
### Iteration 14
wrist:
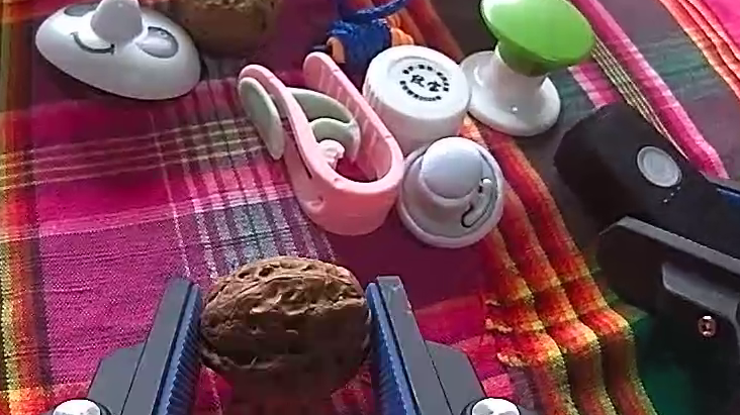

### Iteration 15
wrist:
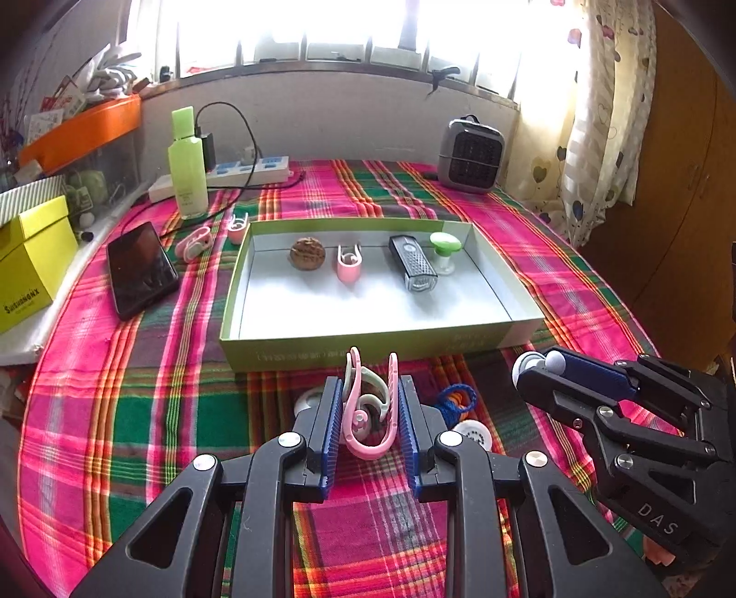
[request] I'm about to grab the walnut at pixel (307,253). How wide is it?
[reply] 1.3in
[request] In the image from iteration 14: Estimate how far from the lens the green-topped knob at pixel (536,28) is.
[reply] 6.0in
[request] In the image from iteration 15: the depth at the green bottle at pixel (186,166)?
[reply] 10.5in
